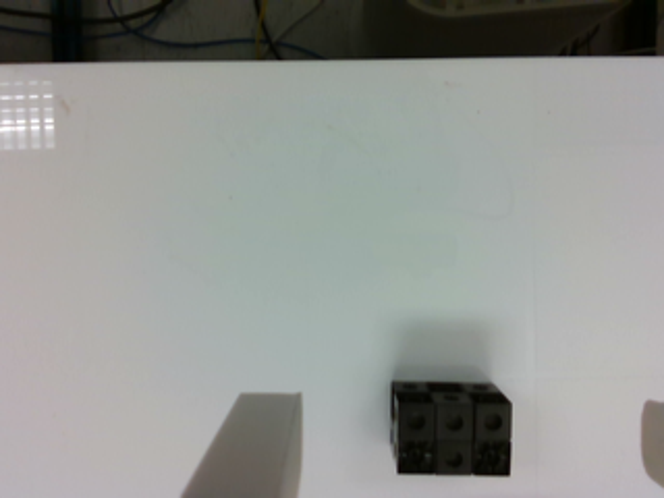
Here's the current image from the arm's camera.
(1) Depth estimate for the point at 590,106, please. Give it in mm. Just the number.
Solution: 347
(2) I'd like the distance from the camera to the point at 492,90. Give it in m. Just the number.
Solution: 0.346
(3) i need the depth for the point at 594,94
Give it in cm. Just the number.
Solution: 34.6
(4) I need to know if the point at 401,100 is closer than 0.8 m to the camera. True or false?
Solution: true
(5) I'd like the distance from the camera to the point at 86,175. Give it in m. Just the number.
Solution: 0.349
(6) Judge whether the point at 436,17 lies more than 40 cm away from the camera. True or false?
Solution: true
